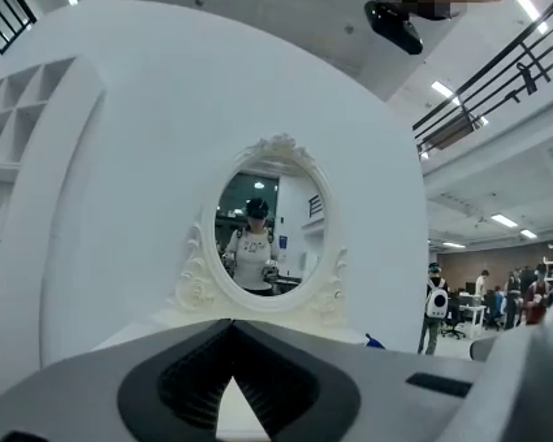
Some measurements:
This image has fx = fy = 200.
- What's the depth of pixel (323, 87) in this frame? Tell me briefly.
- Around 101.1cm.
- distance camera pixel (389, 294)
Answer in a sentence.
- I'd say 85.7cm.
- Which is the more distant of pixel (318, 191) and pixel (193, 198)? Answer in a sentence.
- My answer is pixel (318, 191).
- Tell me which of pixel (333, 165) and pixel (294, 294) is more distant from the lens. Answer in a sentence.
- I think pixel (333, 165).
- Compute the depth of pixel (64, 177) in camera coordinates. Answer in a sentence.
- Pixel (64, 177) sits about 56.8cm away.
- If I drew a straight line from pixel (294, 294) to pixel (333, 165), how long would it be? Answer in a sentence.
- The distance is about 58.4cm.
